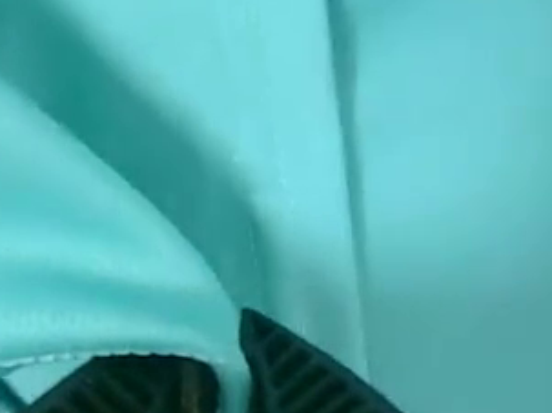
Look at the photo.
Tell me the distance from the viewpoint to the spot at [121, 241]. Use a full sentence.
Looking through the camera, the spot at [121, 241] is about 122 millimeters away.
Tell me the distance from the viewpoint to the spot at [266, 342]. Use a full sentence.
Looking through the camera, the spot at [266, 342] is about 120 millimeters away.
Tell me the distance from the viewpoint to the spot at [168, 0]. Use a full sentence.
Looking through the camera, the spot at [168, 0] is about 127 millimeters away.
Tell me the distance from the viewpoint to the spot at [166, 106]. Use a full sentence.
Looking through the camera, the spot at [166, 106] is about 132 millimeters away.
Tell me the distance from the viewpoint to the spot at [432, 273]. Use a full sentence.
Looking through the camera, the spot at [432, 273] is about 140 millimeters away.
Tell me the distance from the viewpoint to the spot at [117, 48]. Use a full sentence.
Looking through the camera, the spot at [117, 48] is about 128 millimeters away.
